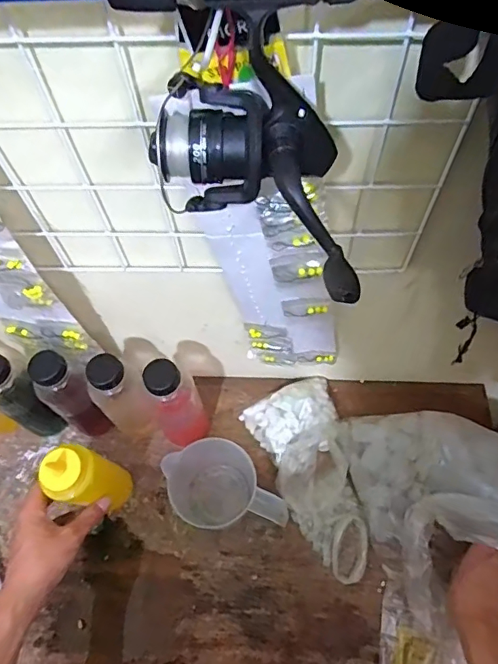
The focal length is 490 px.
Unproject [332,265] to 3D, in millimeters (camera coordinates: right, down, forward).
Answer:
(45, -37, 268)

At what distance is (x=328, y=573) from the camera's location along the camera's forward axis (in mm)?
614

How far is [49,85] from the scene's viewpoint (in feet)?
1.042

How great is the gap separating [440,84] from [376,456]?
0.509 metres

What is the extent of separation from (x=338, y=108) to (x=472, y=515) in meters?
0.411

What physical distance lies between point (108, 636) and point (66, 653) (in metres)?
0.141

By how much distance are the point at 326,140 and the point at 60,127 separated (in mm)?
188

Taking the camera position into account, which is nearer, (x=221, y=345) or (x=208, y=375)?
(x=221, y=345)

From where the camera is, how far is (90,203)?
414mm

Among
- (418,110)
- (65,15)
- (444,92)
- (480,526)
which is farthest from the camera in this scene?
(480,526)

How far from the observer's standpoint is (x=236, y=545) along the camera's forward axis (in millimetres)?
637

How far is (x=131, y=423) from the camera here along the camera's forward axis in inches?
27.56

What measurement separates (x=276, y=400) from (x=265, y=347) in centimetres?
12.1

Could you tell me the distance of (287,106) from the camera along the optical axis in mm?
268

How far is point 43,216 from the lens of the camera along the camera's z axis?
0.434 metres

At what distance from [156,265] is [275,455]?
1.062 feet

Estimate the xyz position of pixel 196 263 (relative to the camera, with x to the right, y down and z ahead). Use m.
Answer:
(-0.052, -0.068, 0.484)

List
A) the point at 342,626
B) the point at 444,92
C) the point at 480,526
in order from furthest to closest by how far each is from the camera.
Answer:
the point at 342,626 > the point at 480,526 > the point at 444,92

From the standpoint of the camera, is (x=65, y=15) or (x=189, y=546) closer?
(x=65, y=15)

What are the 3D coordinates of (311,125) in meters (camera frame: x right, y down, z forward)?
(0.035, -0.116, 0.277)

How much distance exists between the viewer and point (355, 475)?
653 millimetres

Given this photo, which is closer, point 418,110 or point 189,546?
point 418,110

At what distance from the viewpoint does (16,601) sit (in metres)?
0.462
